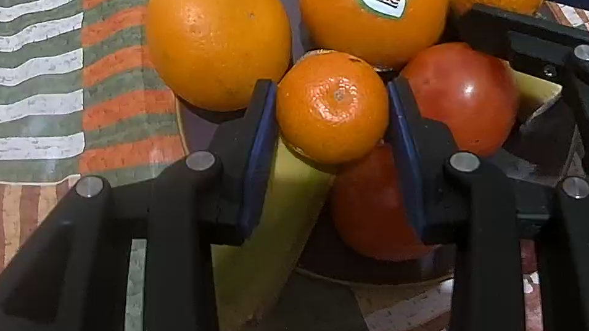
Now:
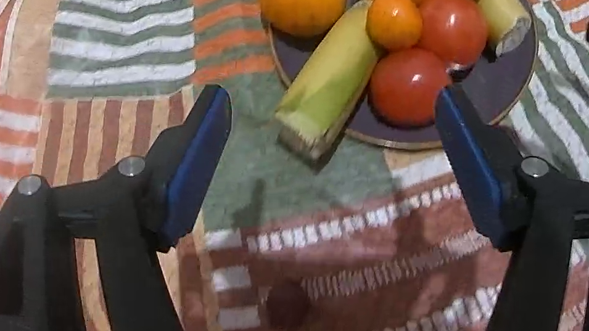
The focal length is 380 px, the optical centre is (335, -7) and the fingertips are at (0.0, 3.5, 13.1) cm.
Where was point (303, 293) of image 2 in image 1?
out of view
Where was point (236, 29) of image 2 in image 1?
[133, 88]
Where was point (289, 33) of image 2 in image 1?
[199, 107]
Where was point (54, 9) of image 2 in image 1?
out of view
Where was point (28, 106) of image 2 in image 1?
out of view
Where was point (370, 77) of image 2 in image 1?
[327, 200]
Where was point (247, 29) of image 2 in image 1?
[147, 89]
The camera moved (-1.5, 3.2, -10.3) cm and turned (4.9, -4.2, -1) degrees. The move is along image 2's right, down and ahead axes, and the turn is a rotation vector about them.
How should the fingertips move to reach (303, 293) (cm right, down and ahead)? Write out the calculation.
Same point in image 1: out of view, so can't triangulate
Estimated depth ≈ 14.7 cm
Right of the camera ≈ -1.6 cm
Down from the camera ≈ 15.2 cm
Offset = (right, down, depth) − fingertips = (-1.6, 15.2, 14.7) − (0.0, 3.5, 13.1) = (-1.6, 11.7, 1.6) cm
Would closing now pinch that exact spot? no
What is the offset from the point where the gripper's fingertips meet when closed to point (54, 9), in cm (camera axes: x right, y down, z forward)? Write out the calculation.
Same point in image 1: out of view, so can't triangulate
Estimated depth ≈ 24.2 cm
Right of the camera ≈ -22.4 cm
Down from the camera ≈ 1.3 cm
Offset = (right, down, depth) − fingertips = (-22.4, 1.3, 24.2) − (0.0, 3.5, 13.1) = (-22.4, -2.2, 11.1) cm
Would closing now pinch that exact spot? no
